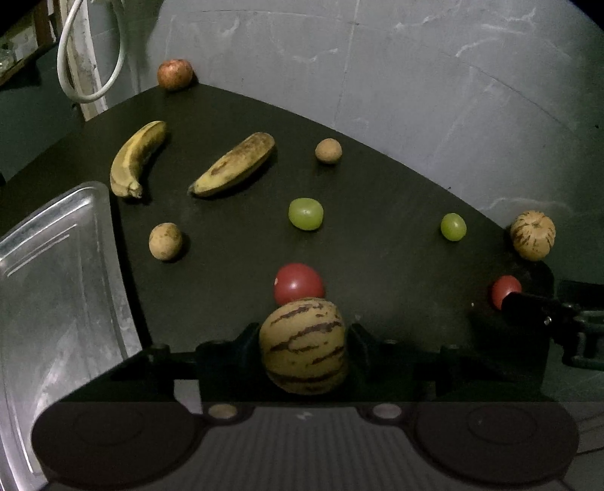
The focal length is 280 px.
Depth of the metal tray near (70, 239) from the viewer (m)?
0.197 m
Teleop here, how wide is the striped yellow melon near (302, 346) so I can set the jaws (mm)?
41 mm
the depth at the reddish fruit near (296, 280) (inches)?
6.7 in
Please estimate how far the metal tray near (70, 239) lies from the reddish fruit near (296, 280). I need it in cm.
22.5 cm
